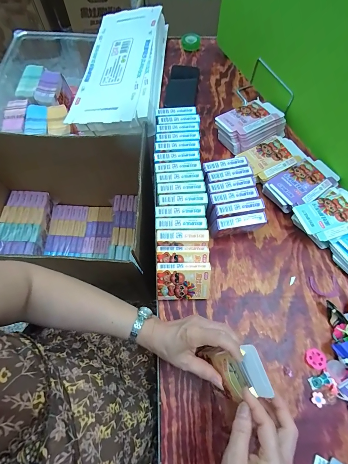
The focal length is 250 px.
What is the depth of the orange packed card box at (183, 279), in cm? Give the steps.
Opposite edges: (156, 281), (210, 281)
True size ≈ 9.5 cm
Size in the image = 210 - 156 = 54 px
Distance from the camera = focal length · true size / size in the image = 250 · 9.5 / 54 = 44.0 cm
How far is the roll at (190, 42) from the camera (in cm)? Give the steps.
Opposite edges: (181, 42), (200, 42)
True size ≈ 5.8 cm
Size in the image = 200 - 181 = 19 px
Distance from the camera = focal length · true size / size in the image = 250 · 5.8 / 19 = 76.3 cm
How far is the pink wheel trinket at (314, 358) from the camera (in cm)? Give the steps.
Opposite edges: (316, 348), (316, 370)
True size ≈ 3.7 cm
Size in the image = 370 - 348 = 22 px
Distance from the camera = focal length · true size / size in the image = 250 · 3.7 / 22 = 42.0 cm
